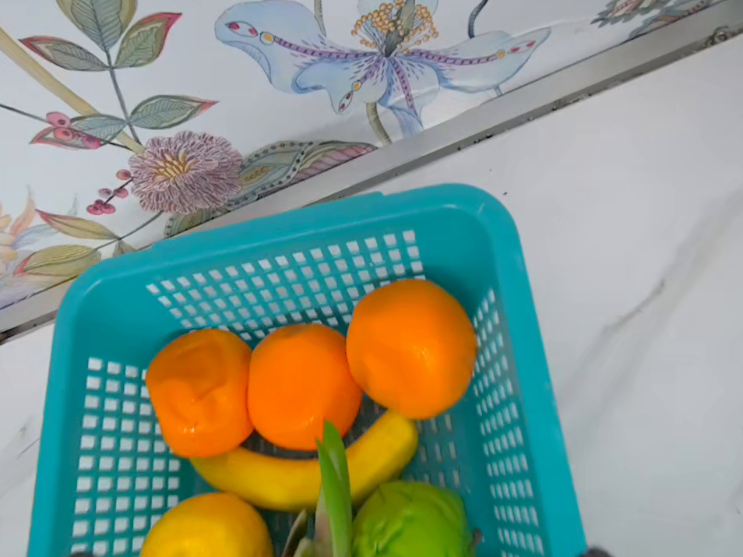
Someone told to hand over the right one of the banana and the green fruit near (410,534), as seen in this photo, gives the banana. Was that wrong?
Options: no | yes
yes
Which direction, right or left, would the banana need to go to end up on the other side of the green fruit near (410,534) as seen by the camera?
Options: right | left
right
